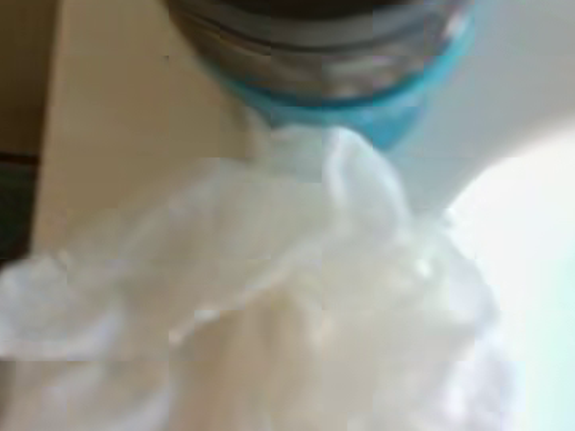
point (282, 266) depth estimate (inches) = 10
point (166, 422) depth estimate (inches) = 10
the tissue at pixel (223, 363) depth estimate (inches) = 10
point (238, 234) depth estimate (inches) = 10
